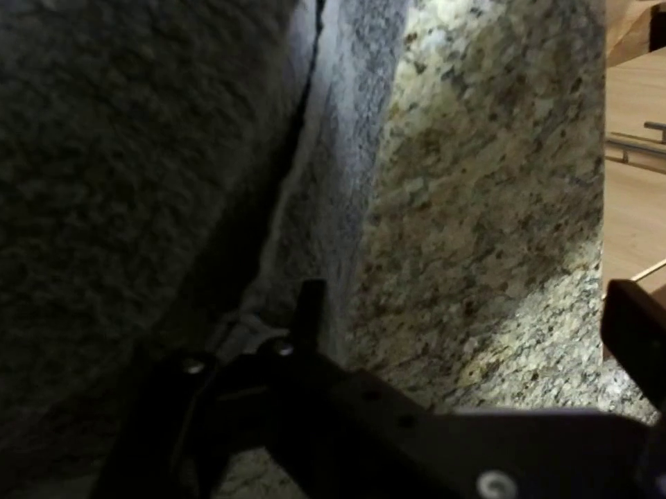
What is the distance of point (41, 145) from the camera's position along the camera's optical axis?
98 millimetres

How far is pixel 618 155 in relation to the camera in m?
0.787

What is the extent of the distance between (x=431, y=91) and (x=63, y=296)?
0.579 ft

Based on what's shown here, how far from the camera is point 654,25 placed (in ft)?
4.410

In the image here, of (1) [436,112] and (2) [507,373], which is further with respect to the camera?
(2) [507,373]

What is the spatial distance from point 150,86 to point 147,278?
41 mm

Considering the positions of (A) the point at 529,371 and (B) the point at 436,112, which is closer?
(B) the point at 436,112

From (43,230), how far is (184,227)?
0.026m

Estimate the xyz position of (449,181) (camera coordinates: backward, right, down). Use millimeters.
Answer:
(-251, 58, -34)

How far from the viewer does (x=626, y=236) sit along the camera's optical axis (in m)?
0.596

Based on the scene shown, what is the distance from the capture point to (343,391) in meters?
0.093

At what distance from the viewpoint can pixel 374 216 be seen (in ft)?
0.792

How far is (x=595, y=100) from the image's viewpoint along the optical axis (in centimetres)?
26.9

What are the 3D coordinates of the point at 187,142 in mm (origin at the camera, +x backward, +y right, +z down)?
(-109, -30, -22)

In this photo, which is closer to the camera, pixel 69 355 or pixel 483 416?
pixel 483 416

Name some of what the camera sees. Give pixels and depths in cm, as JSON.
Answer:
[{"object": "grey towel", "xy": [87, 174], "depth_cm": 10.2}]

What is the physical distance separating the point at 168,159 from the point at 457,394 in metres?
0.256

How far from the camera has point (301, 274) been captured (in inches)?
6.72
